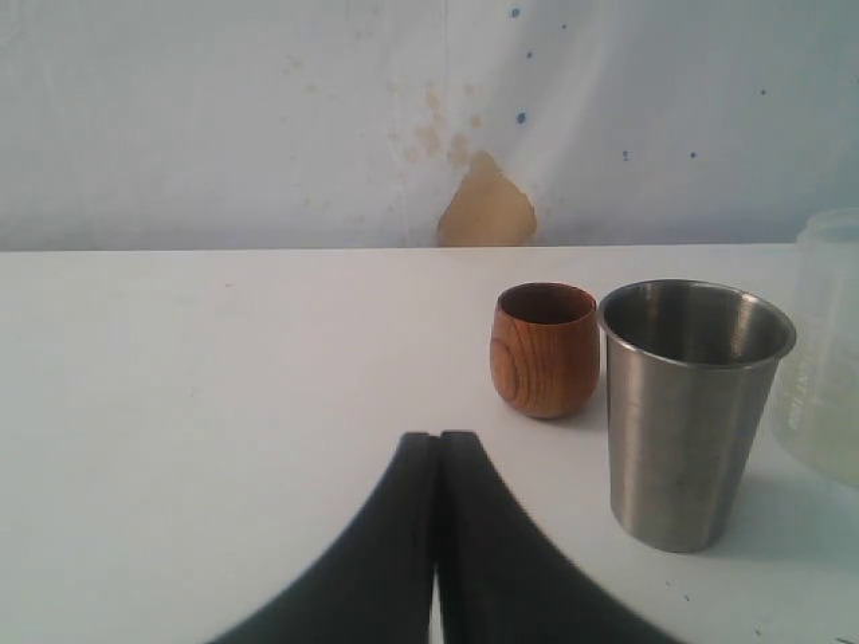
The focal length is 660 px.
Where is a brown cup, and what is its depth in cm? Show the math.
Pixel: (544, 348)
Edge pixels: (544, 283), (544, 417)
Size in pixels = 417 - 283 = 134 px
Actual size: about 9.0 cm
Distance from the camera = focal length * actual size / size in pixels = 660 * 9.0 / 134 = 44.3 cm
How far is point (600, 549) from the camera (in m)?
0.345
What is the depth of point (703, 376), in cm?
28.6
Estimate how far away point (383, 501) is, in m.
0.089
